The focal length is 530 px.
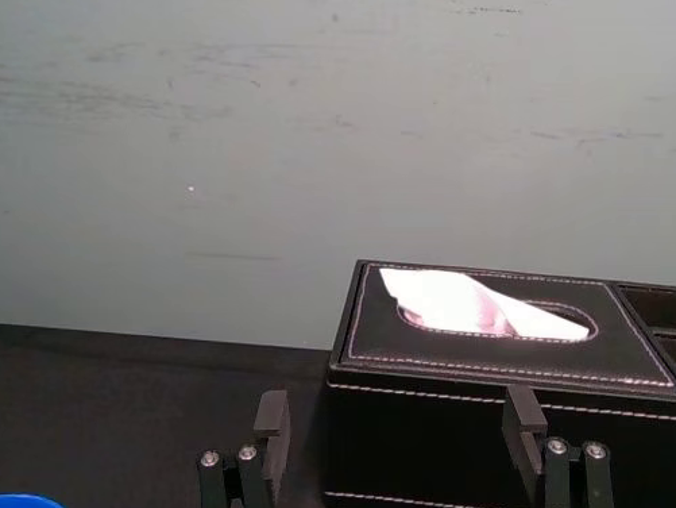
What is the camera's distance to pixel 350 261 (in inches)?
26.94

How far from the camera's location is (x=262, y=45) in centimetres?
58.9

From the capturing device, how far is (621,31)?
534 mm

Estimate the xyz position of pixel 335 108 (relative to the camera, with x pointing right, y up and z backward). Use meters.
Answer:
(-0.003, 0.167, -0.607)

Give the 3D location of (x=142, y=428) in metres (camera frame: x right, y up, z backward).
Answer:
(-0.127, -0.113, -0.352)

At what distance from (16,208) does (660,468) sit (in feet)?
2.50

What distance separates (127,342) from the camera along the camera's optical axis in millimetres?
439

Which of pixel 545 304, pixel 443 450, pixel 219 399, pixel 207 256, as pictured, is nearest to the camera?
pixel 443 450

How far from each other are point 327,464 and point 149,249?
1.667 ft

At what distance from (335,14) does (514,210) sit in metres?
0.30

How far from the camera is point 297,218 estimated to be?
0.67 m

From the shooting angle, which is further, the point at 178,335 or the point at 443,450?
the point at 178,335

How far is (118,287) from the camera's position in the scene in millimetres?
746

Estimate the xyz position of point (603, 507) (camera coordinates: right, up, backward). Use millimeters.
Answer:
(69, -66, -136)

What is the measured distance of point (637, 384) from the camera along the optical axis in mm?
251

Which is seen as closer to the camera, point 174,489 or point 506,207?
point 174,489

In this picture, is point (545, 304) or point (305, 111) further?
point (305, 111)

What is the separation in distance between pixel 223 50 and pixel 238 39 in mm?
21

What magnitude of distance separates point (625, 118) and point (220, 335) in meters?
0.58

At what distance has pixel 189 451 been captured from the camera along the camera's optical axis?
0.34 metres

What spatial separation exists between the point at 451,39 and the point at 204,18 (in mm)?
272

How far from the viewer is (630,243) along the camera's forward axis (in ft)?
2.06

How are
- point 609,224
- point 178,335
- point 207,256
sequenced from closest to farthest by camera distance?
point 609,224
point 207,256
point 178,335
